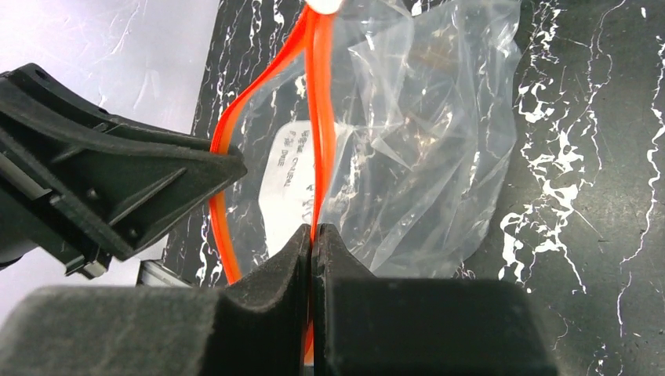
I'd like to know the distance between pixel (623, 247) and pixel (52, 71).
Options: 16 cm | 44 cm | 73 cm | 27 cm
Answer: 73 cm
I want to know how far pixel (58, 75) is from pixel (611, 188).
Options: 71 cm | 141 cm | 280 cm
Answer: 71 cm
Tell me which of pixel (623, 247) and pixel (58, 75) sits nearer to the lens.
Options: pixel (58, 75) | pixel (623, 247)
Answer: pixel (623, 247)
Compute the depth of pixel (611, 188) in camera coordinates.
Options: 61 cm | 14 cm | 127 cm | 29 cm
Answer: 29 cm
